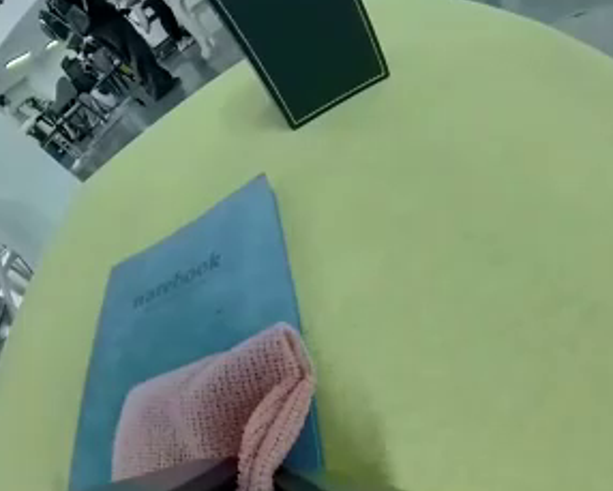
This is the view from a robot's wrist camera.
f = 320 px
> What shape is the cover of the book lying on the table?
The cover is rectangular.
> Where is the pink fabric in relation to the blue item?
The pink fabric is over the lower part of the blue item.
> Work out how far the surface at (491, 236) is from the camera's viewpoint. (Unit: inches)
5.0 inches.
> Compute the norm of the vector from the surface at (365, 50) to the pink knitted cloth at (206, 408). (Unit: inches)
9.5 inches.
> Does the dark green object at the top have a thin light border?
Yes, it does.
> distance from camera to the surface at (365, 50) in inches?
8.7 inches.
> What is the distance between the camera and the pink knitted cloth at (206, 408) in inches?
4.1 inches.
